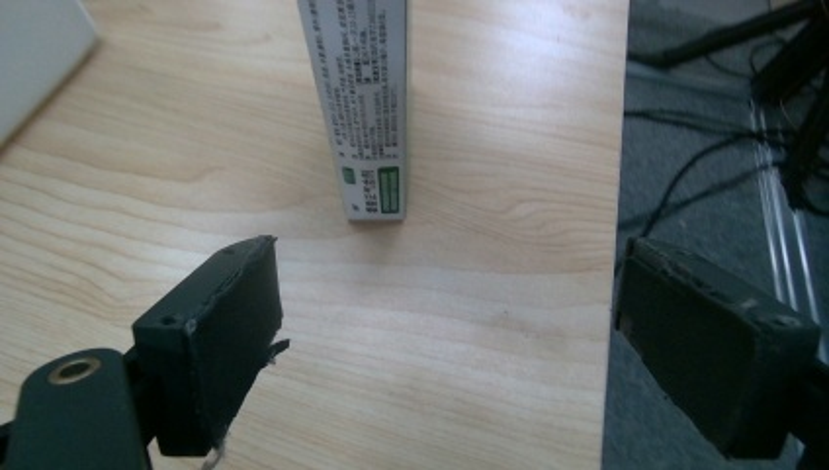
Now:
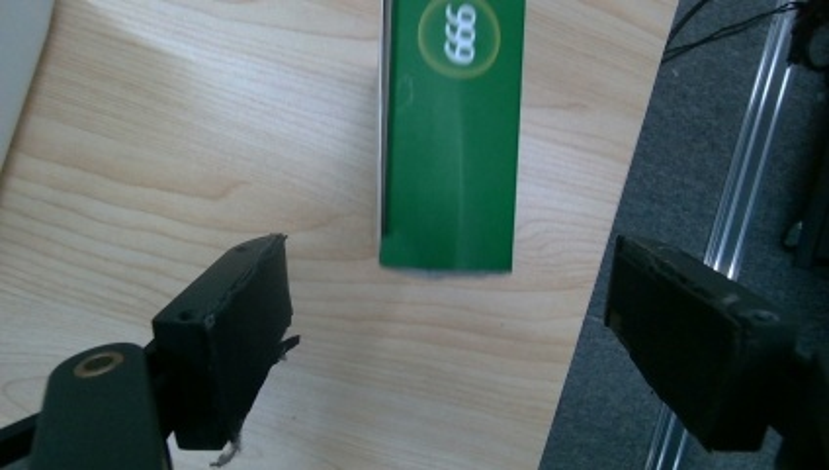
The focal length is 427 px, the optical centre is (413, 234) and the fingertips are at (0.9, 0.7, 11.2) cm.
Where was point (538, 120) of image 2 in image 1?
[514, 116]
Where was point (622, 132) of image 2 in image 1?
[604, 124]
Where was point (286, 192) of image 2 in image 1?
[260, 176]
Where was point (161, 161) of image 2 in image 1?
[144, 151]
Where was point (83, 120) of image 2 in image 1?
[84, 121]
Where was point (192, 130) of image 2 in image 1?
[180, 127]
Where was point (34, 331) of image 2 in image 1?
out of view
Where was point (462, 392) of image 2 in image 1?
[463, 404]
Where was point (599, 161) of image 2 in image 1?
[586, 148]
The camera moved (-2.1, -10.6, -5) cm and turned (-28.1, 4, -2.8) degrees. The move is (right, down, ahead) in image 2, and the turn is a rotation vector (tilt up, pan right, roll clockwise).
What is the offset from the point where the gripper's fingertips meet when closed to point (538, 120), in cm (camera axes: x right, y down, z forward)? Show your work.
Match in image 1: (514, 116)
Lens distortion: small
Without the rotation = (514, 116) rotated by (28.1, -4, 2.8) degrees = (523, -159)
Shift in y = -159 - 120 = -279 px
Pixels from centre = -159 - 234 = -393 px
Depth = (focal length × move down - pixels from centre × move ahead) / shift = (427 × (-10.6) - (-393) × (-5)) / (-279) = (-4526.2 - 1965) / (-279) = -6491.2 / (-279) = 23.3 cm
Right of the camera = (x - centre x) × depth / focal length = (538 - 413) × 23.3 / 427 = 6.8 cm
Down from the camera = (y - centre y) × depth / focal length = (120 - 234) × 23.3 / 427 = -6.2 cm
Offset = (right, down, depth) - fingertips = (6.8, -6.2, 23.3) - (0.9, 0.7, 11.2) = (5.9, -6.9, 12.1) cm
Would closing now pinch that exact spot? no
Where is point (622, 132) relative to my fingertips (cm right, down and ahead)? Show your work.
Match in image 1: (604, 124)
Lens distortion: small
Without the rotation = (604, 124) rotated by (28.1, -4, 2.8) degrees = (632, -135)
Shift in y = -135 - 132 = -267 px
Pixels from centre = -135 - 234 = -369 px
Depth = (focal length × move down - pixels from centre × move ahead) / shift = (427 × (-10.6) - (-369) × (-5)) / (-267) = (-4526.2 - 1845) / (-267) = -6371.2 / (-267) = 23.9 cm
Right of the camera = (x - centre x) × depth / focal length = (622 - 413) × 23.9 / 427 = 11.7 cm
Down from the camera = (y - centre y) × depth / focal length = (132 - 234) × 23.9 / 427 = -5.7 cm
Offset = (right, down, depth) - fingertips = (11.7, -5.7, 23.9) - (0.9, 0.7, 11.2) = (10.8, -6.4, 12.7) cm
Would closing now pinch that exact spot? no
